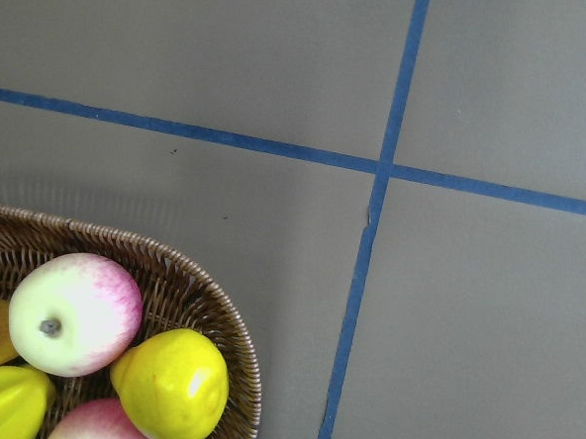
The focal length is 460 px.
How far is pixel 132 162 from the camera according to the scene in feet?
1.149

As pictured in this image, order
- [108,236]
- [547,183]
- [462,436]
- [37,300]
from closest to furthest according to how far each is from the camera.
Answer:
[37,300], [108,236], [547,183], [462,436]

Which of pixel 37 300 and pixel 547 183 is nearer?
pixel 37 300

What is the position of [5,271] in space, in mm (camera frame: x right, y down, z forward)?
(-223, 40, 354)

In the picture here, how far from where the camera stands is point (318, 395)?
354 mm

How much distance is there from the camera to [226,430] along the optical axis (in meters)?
0.335

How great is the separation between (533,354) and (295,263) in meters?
0.188

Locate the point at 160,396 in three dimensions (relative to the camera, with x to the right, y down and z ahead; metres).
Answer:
(-0.080, 0.107, 0.277)

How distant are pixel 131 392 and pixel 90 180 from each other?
0.539 ft

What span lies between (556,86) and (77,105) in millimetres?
353

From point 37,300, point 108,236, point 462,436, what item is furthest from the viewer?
point 462,436

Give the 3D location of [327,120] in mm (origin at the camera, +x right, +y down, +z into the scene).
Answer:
(25, -73, 336)

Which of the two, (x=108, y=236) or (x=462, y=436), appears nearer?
(x=108, y=236)

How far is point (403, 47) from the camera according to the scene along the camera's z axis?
12.92 inches

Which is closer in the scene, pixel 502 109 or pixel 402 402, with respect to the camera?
pixel 502 109

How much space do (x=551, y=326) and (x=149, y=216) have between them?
1.020 feet

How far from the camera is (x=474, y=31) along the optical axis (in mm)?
323

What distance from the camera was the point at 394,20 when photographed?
32.7 cm

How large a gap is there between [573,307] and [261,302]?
9.00 inches

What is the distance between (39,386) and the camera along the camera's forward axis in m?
0.317

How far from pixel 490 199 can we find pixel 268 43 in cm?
19.8

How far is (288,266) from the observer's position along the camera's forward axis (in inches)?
13.68

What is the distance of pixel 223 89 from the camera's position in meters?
0.341
